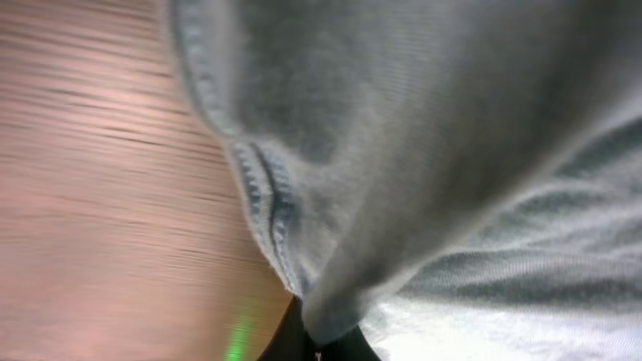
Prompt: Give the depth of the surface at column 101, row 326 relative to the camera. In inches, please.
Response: 5.8 inches

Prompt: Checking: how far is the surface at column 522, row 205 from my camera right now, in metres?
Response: 0.084 metres

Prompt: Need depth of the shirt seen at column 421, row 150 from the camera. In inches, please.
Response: 3.0 inches

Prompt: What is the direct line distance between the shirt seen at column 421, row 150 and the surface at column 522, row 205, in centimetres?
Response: 3.2 centimetres

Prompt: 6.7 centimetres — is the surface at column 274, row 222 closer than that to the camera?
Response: Nope

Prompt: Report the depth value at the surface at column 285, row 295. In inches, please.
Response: 4.3 inches

